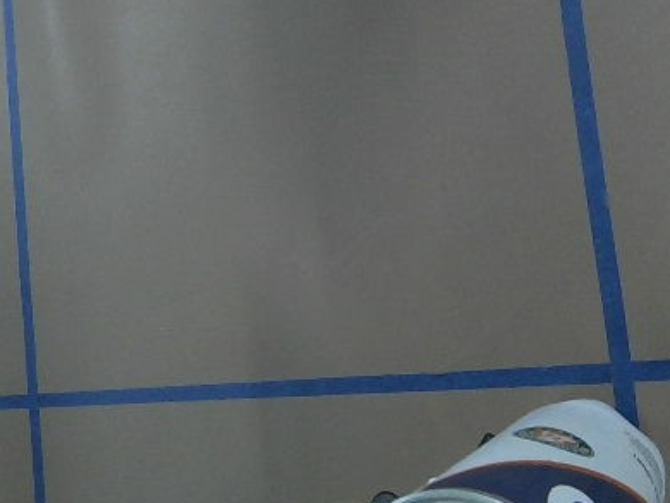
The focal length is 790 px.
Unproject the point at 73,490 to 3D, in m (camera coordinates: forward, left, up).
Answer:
(0.549, 0.183, -0.167)

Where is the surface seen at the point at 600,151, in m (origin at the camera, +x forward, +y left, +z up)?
(0.400, -0.133, 0.050)

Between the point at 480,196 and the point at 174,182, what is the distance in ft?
0.671

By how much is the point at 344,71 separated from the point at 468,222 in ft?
0.384

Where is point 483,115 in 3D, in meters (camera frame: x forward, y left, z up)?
(0.427, -0.080, 0.073)

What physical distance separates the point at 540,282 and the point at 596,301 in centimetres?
2.9

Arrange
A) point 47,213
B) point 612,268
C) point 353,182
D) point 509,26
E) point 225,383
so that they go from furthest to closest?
point 47,213 > point 225,383 > point 353,182 > point 509,26 > point 612,268

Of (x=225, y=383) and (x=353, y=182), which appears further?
(x=225, y=383)

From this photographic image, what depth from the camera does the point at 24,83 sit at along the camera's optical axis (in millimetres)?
580

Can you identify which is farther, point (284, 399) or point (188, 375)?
point (188, 375)

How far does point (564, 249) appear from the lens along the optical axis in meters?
0.406

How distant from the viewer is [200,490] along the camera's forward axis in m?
0.501

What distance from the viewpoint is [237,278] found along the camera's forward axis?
493 millimetres

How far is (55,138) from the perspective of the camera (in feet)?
1.852

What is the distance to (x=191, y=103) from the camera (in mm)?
512

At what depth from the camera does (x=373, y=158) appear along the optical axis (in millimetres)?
455

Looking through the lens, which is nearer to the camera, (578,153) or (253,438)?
(578,153)

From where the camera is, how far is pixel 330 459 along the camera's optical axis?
461mm

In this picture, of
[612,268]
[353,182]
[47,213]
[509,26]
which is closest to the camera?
[612,268]

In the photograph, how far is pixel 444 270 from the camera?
43.4 cm

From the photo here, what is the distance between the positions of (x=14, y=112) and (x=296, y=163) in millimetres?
244

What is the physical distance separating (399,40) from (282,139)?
9.1cm

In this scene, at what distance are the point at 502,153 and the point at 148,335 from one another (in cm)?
25.9
